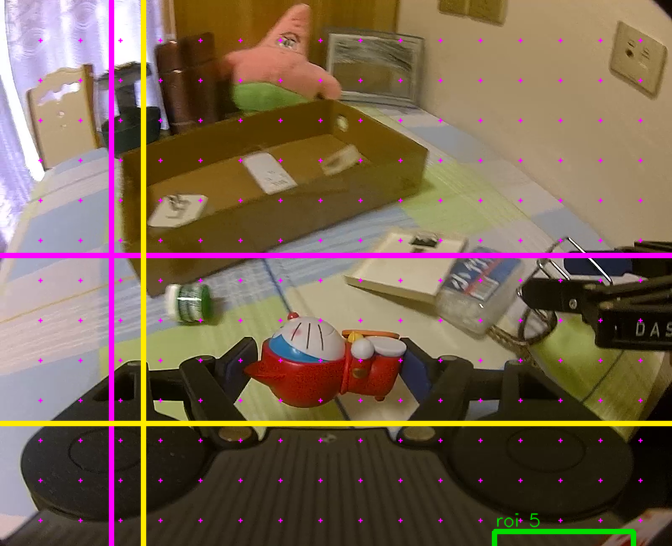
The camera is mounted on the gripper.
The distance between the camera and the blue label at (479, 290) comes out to 22.2 cm.
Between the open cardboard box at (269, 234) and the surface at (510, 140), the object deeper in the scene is the surface at (510, 140).
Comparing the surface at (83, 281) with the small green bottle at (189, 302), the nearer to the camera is the small green bottle at (189, 302).
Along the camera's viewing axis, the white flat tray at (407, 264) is 27.3 cm out.
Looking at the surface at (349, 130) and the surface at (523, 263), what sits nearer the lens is the surface at (523, 263).
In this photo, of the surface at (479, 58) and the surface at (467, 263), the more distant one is the surface at (479, 58).
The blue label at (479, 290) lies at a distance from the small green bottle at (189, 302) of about 22.4 cm.
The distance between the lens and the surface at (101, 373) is 19.9 cm.
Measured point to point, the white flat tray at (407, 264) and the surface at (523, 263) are 10.8 cm apart.
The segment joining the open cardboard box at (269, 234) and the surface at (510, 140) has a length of 46.0 cm.
